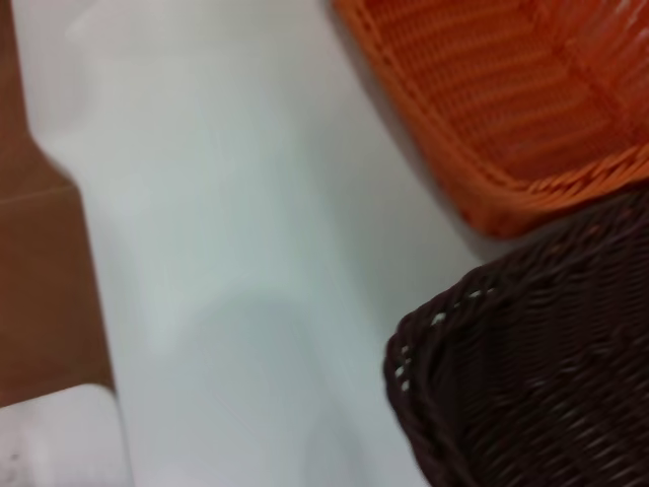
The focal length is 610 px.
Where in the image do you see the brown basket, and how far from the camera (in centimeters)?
(537,376), 31.2 cm
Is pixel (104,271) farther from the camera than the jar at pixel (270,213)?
not in the image
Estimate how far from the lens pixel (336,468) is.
30.6 cm
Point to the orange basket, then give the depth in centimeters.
(517,91), 41.2 cm
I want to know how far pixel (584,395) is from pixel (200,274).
21.4 cm
